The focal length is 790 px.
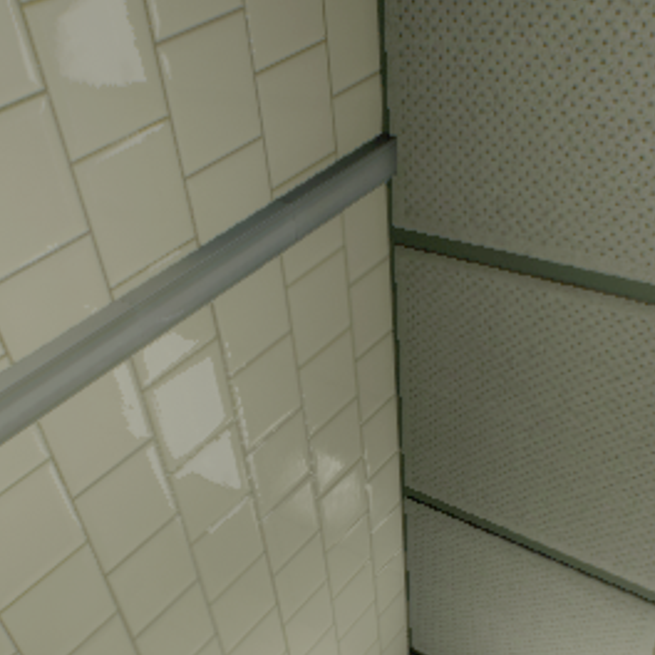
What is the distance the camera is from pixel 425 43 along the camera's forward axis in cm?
203

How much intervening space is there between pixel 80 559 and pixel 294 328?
0.81 meters

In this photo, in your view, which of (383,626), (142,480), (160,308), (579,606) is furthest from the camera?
(383,626)

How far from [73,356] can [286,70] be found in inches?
31.8

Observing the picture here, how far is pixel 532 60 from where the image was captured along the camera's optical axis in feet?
6.20

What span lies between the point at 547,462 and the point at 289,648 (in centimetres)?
105

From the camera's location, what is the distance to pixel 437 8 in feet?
6.47

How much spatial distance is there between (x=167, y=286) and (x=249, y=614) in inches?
45.3

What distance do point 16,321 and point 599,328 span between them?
140cm

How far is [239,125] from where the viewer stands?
179cm

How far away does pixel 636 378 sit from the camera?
2.07m

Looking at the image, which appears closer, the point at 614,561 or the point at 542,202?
the point at 542,202

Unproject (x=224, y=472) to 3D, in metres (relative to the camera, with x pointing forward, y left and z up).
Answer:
(2.03, 0.27, -0.39)

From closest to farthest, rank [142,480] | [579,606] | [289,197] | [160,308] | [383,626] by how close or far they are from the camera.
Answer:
[160,308]
[142,480]
[289,197]
[579,606]
[383,626]

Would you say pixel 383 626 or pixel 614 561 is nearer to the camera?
pixel 614 561

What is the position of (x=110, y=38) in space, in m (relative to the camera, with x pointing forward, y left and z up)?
(1.49, 0.38, 0.49)

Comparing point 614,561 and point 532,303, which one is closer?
point 532,303

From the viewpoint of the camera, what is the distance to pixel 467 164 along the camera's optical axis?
82.8 inches

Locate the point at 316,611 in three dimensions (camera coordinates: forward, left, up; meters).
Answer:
(2.64, 0.04, -1.00)

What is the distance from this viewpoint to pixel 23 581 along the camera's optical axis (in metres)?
1.57

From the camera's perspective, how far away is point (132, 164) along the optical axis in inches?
62.4

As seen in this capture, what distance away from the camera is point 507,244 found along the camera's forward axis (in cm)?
213

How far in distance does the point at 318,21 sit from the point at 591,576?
1801 mm
